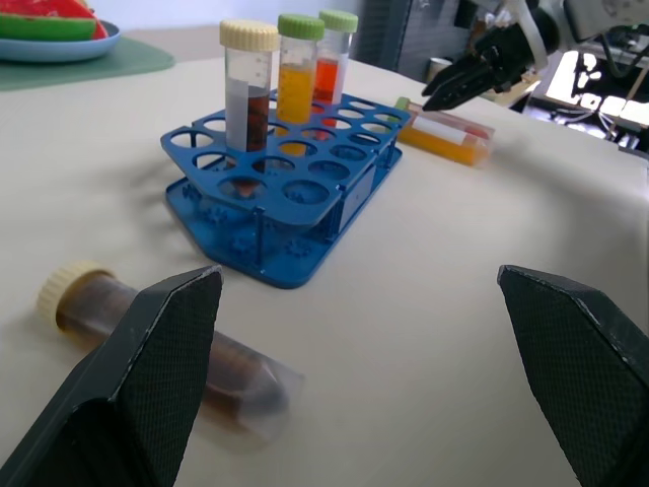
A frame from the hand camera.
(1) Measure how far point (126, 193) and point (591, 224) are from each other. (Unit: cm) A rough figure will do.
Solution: 39 cm
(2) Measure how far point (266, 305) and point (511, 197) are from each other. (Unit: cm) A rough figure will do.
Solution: 28 cm
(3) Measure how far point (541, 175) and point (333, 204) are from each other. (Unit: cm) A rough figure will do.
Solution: 31 cm
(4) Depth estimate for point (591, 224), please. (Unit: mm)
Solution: 363 mm
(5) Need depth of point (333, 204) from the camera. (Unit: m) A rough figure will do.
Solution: 0.24 m
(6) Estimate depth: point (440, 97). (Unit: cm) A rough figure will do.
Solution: 45 cm
